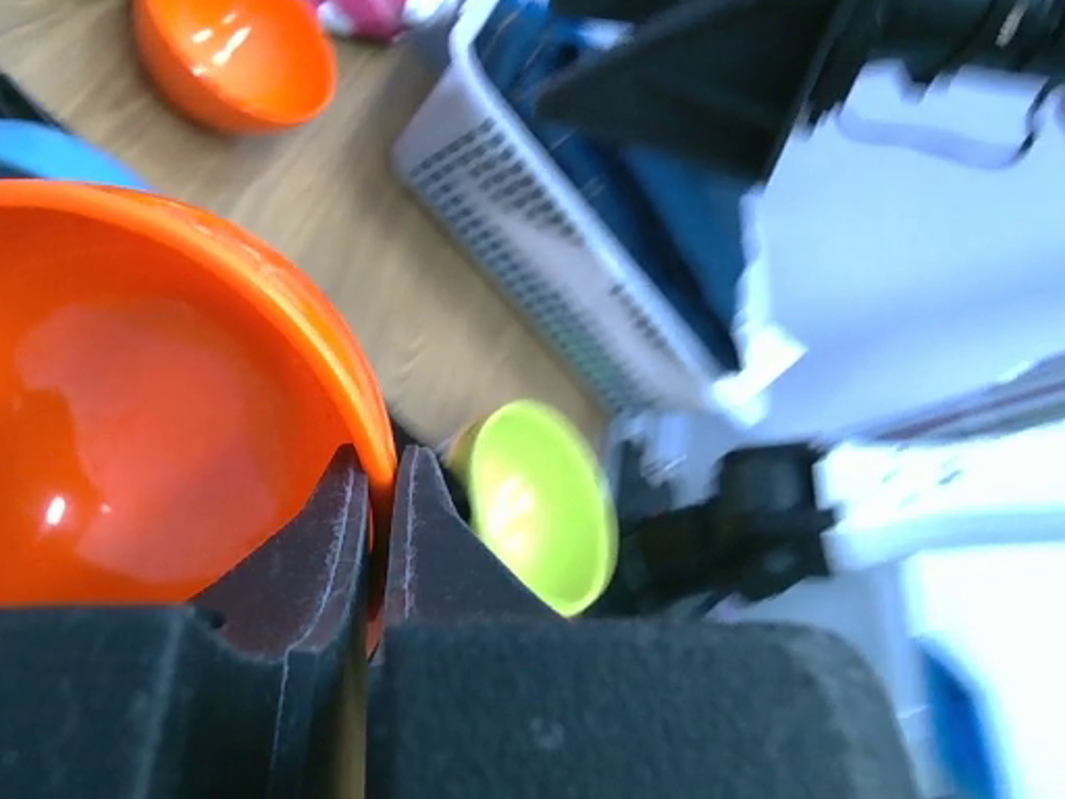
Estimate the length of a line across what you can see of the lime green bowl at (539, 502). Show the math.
Physical span ≈ 11.2 cm
Opposite edges: (489, 417), (596, 596)
Span in pixels = sqrt((596 - 489)^2 + (596 - 417)^2) = 209 px
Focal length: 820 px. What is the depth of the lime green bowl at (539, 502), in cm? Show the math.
Distance from the camera = focal length * physical span / span in pixels = 820 * 11.2 / 209 = 43.9 cm
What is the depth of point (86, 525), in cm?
17.2
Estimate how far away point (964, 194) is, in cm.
65.9
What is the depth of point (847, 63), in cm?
24.5
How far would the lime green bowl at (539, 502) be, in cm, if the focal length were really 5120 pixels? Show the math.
Distance from the camera = focal length * physical span / span in pixels = 5120 * 11.2 / 209 = 274.4 cm
